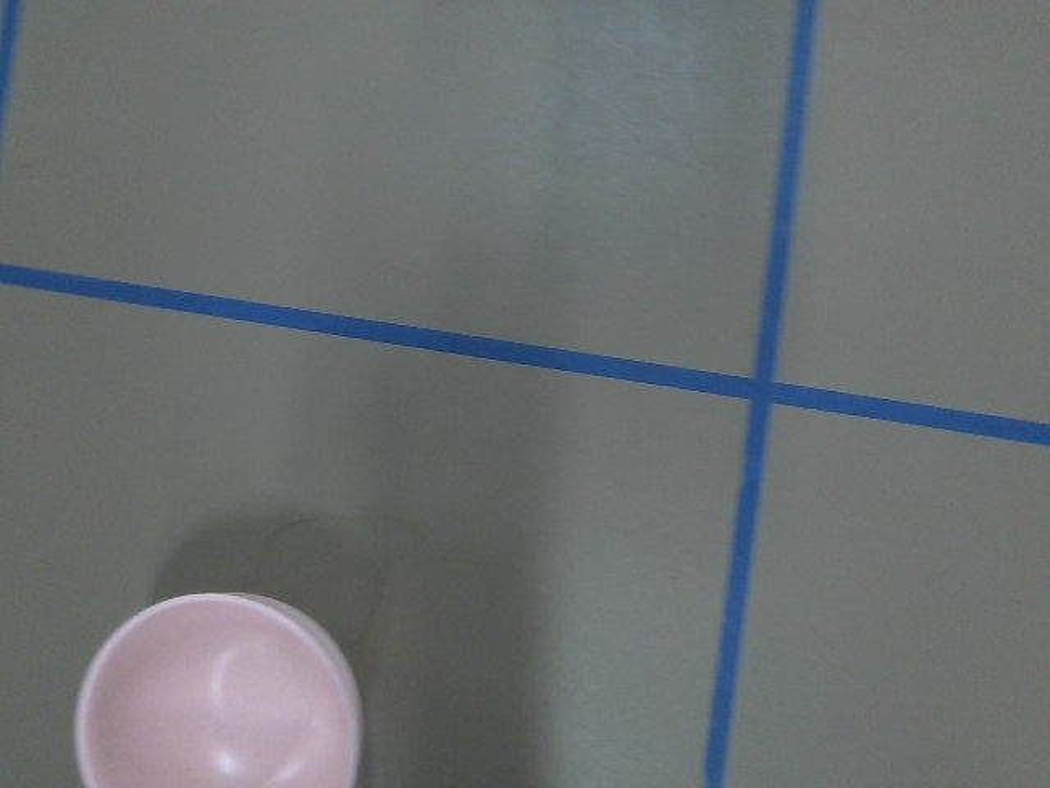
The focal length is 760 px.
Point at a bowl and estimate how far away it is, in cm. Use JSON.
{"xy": [217, 690], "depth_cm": 35.7}
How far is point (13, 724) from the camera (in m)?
0.382
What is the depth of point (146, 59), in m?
0.382
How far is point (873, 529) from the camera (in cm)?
35.2
